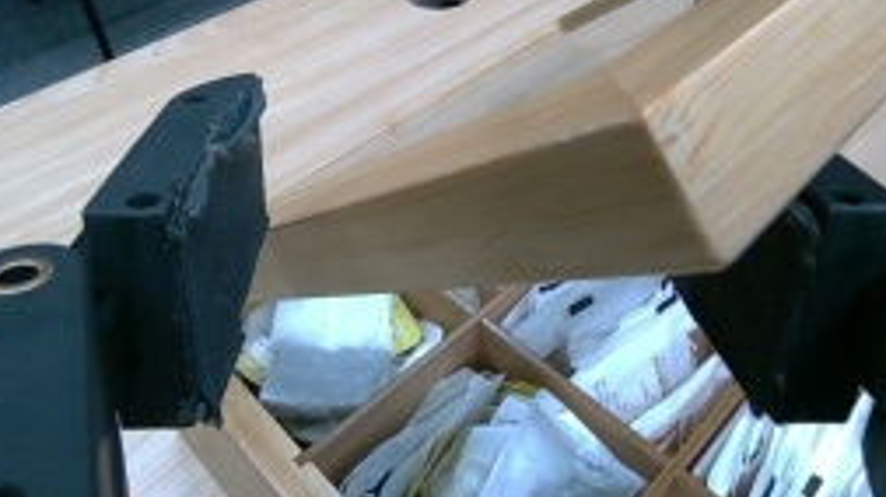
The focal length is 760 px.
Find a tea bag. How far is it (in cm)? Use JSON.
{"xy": [334, 330], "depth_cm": 24.7}
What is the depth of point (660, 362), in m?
0.24
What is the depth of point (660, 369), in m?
0.24
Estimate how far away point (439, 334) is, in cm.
25.0
